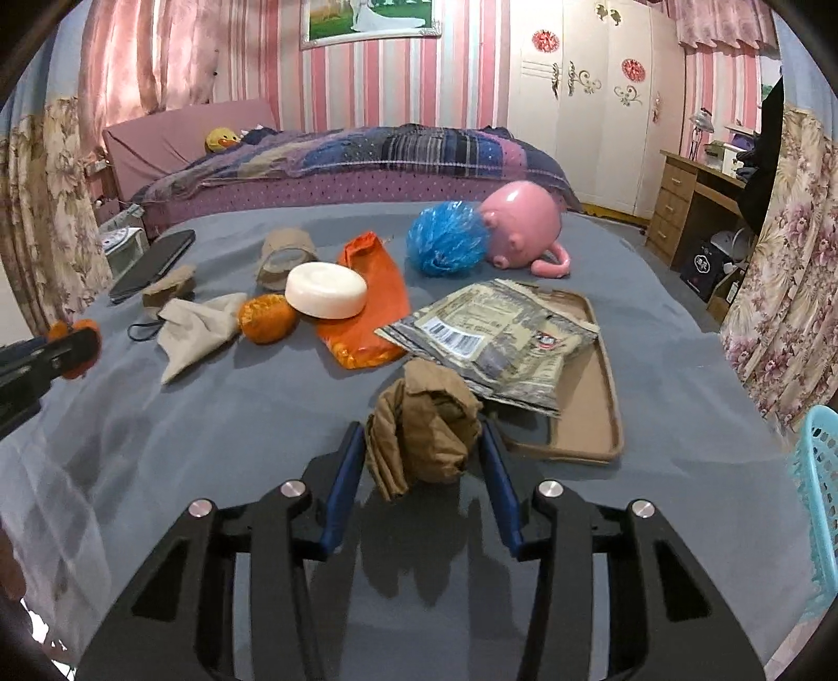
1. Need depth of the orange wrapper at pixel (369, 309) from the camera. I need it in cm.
22.3 cm.
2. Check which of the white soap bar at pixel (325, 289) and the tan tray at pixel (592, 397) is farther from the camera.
The white soap bar.
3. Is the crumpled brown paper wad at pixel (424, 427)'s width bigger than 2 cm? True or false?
True.
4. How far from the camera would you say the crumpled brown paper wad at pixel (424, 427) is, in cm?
10.5 cm.
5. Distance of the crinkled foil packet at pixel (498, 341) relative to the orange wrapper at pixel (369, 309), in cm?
9.8 cm.
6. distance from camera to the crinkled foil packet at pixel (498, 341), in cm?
16.7 cm.
